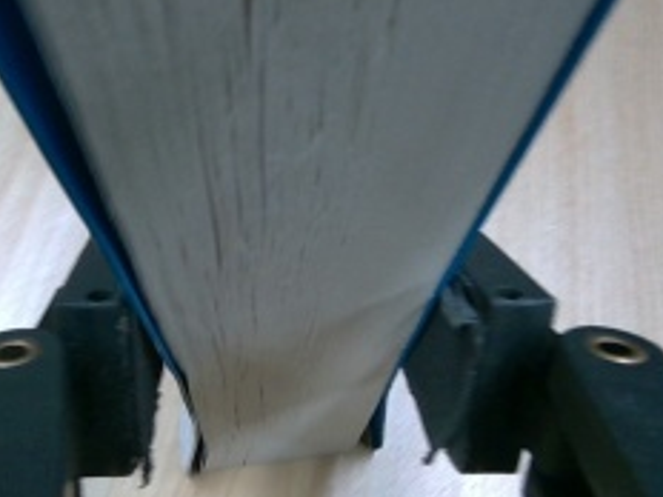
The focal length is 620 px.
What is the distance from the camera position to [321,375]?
9.4cm

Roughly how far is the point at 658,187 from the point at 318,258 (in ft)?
0.516

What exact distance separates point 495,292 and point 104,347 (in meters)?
0.050

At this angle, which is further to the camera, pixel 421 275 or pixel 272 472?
pixel 272 472

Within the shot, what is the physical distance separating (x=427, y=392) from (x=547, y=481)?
0.020 m

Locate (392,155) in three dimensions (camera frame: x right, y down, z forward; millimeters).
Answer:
(5, -8, 58)

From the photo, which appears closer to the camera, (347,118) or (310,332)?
(347,118)

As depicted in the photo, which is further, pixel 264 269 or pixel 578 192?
pixel 578 192

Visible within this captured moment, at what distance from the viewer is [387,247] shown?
0.229 ft

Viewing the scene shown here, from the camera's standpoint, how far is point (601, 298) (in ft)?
0.562

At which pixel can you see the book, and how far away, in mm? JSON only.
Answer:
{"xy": [275, 181], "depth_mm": 58}

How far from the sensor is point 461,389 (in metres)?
0.083

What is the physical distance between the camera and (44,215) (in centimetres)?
16.7

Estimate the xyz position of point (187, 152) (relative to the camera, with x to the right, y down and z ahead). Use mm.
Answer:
(-13, -8, 53)

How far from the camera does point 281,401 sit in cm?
10.0

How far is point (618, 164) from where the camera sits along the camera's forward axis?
19.8 centimetres

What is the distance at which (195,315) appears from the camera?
7.5 centimetres
